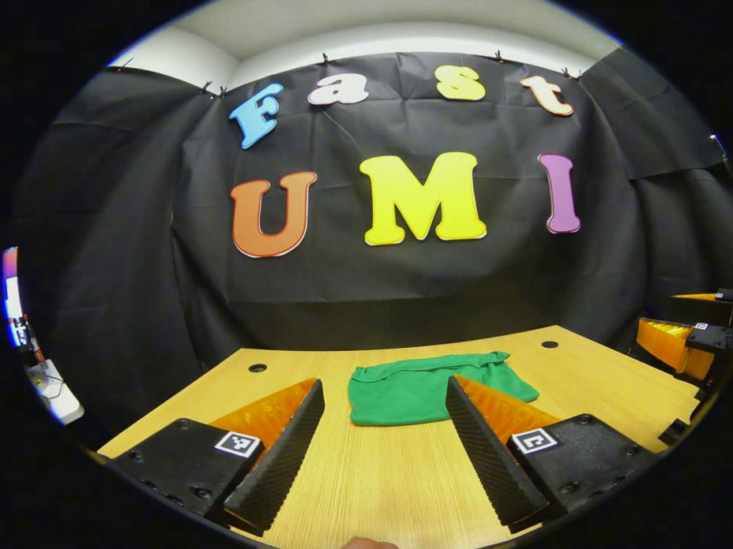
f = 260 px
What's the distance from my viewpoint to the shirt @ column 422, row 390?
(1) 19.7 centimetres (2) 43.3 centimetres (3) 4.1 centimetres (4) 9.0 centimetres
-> 2
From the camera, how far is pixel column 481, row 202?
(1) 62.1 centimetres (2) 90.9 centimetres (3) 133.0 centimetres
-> 1
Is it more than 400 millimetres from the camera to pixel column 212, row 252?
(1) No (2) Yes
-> 2
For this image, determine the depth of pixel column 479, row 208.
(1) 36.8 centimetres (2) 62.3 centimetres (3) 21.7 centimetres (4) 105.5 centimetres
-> 2
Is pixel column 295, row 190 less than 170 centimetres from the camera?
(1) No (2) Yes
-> 2
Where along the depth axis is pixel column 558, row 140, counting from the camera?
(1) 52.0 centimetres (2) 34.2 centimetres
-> 1
